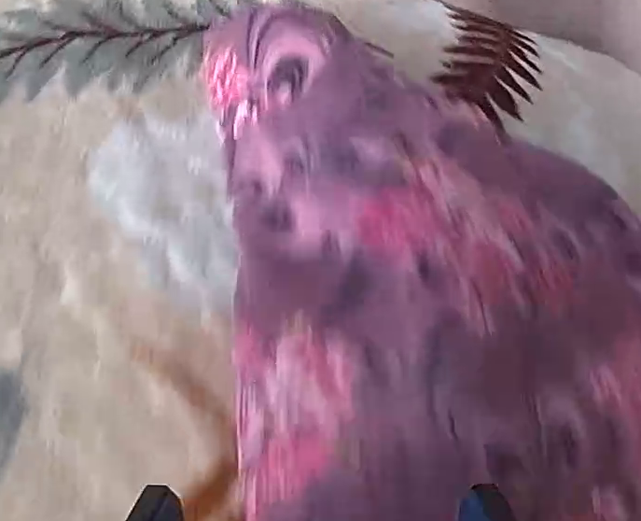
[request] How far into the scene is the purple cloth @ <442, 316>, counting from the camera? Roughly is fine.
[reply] 14 cm
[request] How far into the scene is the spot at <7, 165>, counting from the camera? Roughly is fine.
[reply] 16 cm
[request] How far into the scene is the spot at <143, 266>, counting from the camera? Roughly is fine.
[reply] 16 cm
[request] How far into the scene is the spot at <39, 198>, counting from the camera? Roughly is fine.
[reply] 16 cm
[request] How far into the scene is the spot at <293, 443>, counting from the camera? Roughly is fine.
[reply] 12 cm
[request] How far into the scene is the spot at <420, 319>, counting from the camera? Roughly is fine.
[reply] 14 cm
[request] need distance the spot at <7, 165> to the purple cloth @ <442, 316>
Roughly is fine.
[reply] 14 cm
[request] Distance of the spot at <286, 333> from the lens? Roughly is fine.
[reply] 14 cm
